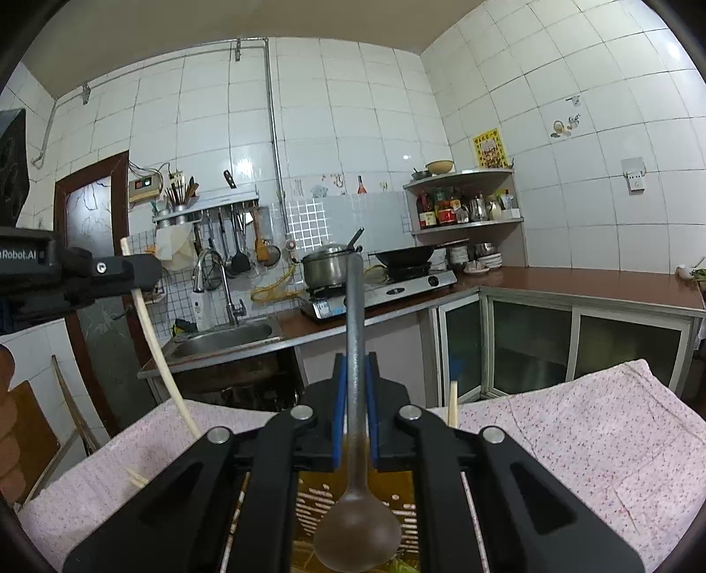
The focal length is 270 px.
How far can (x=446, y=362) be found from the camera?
1.197 metres

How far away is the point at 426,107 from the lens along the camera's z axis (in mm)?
1750

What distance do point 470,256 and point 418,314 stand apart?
841 mm

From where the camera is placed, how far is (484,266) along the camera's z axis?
159.8 cm

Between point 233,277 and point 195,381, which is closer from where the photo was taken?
point 195,381

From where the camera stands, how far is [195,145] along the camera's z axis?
118.9cm

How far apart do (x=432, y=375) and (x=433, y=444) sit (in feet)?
4.117

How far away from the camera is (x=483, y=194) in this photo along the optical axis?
1.600m

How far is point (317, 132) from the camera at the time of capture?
1.455 m

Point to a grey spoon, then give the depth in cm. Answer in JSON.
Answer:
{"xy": [355, 485], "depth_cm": 9.3}

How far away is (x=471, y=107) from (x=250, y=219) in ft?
5.568

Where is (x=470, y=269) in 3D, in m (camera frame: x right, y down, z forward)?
(0.729, -0.128, 1.593)

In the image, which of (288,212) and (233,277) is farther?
(288,212)

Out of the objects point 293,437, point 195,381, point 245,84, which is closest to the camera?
point 293,437

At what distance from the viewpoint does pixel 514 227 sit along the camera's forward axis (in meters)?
1.512

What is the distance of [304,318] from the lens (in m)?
1.164

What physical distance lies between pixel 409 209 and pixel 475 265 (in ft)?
1.878

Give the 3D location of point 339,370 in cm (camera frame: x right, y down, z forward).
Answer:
(-0.6, 3.3, 10.8)
